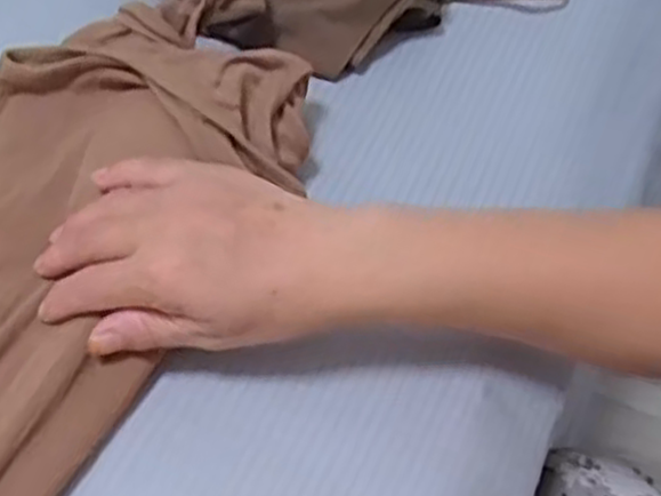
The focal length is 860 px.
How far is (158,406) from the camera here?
1.331 feet

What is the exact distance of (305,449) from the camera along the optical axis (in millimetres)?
405

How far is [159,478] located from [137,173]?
0.144 metres

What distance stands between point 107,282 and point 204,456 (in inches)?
3.67

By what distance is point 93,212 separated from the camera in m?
0.414

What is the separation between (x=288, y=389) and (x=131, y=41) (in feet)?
0.663

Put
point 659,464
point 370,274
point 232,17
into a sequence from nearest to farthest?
point 370,274
point 232,17
point 659,464

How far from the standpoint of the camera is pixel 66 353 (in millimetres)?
378

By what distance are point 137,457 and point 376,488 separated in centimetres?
11.1

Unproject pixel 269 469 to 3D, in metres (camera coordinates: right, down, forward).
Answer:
(-0.029, 0.103, 0.398)

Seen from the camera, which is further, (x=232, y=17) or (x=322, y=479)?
(x=232, y=17)

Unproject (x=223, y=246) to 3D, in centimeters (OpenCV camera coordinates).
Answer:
(-4.6, 0.0, 36.7)

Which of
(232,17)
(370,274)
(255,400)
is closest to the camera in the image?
(370,274)

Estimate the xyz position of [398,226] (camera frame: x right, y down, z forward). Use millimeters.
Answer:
(29, -9, 376)

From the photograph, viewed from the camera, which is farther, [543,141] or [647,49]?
[647,49]

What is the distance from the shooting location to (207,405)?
1.345ft

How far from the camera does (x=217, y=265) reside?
36.5cm

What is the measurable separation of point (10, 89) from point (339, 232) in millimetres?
206

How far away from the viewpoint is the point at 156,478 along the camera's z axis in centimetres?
38.5

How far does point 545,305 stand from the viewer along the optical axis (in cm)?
38.7

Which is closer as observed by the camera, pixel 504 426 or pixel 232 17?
pixel 504 426

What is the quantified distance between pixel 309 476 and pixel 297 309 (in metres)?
0.084

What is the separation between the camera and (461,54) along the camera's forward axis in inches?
22.16
